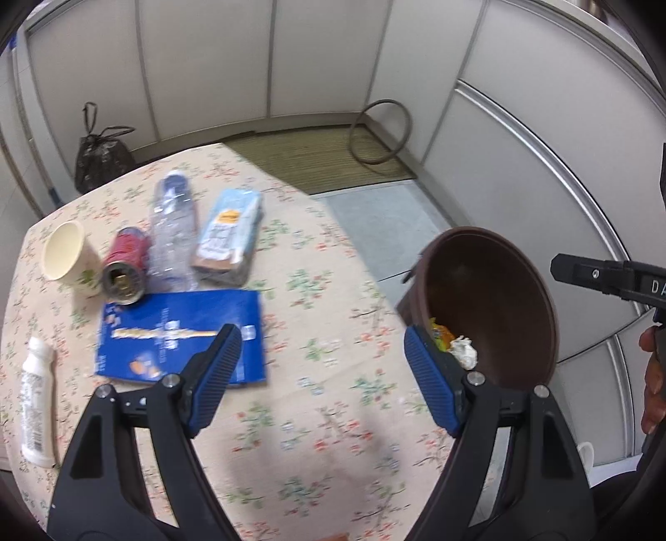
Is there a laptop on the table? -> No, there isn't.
Work out how far the blue box seen at (179,332) is from the light-blue carton seen at (229,232). [centimetres] -> They're about 11.8 centimetres apart.
Please tell me the depth of the blue box seen at (179,332) as seen from the camera. [centimetres] -> Estimated at 20.0 centimetres.
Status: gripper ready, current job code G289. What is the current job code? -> G289
At what distance from the camera does the surface at (524,197) appear? [centimetres] -> Approximately 44.0 centimetres.
The red can seen at (125,266) is how far from the camera? [centimetres] -> Estimated at 18.2 centimetres.
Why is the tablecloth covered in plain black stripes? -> It isn't striped; it has a floral pattern on a pale background.
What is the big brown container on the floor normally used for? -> It is normally used for holding rubbish.
